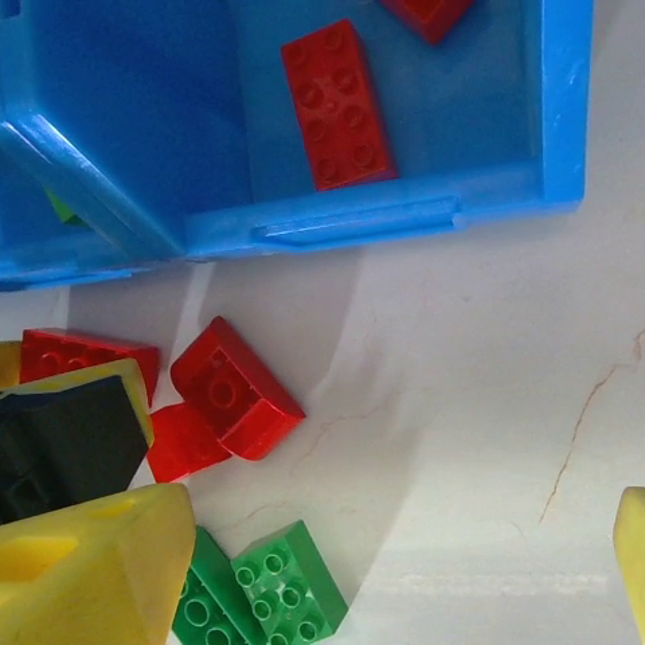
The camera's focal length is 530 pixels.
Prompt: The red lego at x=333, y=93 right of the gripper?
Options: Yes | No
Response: No

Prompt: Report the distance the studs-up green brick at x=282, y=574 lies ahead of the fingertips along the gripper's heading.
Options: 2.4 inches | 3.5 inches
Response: 3.5 inches

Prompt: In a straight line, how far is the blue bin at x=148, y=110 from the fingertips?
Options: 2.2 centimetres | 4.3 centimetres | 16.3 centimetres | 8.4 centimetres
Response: 16.3 centimetres

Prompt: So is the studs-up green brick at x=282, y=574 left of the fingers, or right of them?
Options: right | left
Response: left

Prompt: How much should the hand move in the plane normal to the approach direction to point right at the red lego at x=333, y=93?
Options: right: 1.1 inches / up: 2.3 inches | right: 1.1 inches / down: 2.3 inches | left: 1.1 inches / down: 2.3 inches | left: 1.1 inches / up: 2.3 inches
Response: left: 1.1 inches / up: 2.3 inches

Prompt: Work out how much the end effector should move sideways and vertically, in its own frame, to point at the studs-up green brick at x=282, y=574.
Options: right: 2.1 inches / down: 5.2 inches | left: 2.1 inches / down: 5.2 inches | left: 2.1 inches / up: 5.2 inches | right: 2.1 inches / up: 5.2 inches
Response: left: 2.1 inches / down: 5.2 inches

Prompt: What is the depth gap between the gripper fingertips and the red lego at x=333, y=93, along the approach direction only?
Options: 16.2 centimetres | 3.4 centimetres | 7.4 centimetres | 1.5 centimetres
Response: 16.2 centimetres

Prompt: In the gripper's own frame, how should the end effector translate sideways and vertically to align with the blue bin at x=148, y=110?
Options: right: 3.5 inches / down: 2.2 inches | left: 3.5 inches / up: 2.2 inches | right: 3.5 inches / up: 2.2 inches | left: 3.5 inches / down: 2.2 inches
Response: left: 3.5 inches / up: 2.2 inches

